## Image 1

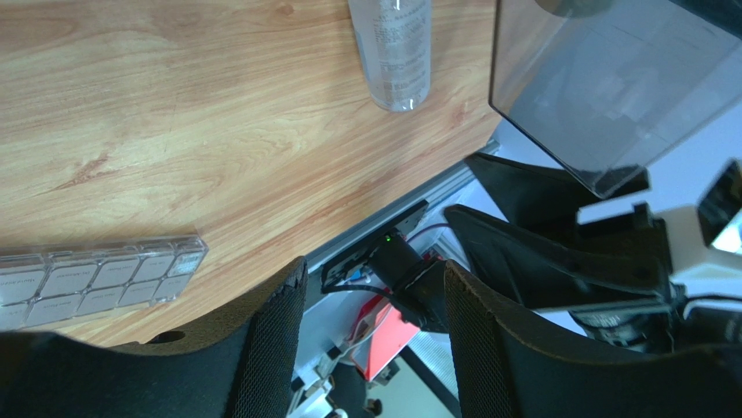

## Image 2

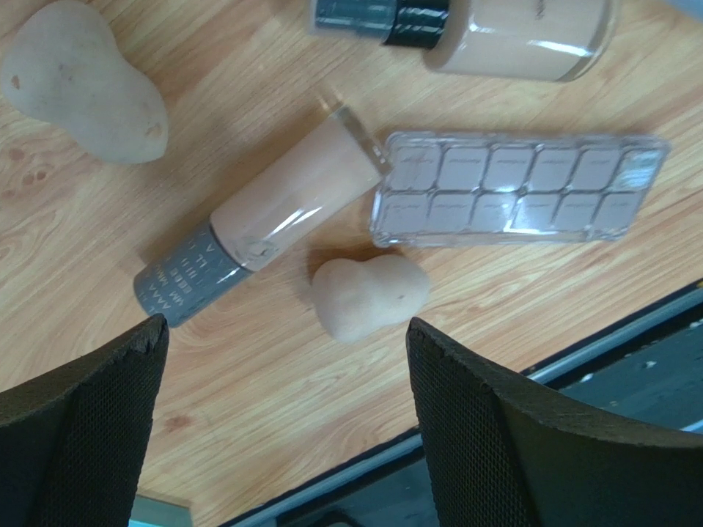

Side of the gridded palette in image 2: right.
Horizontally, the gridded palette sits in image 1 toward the left.
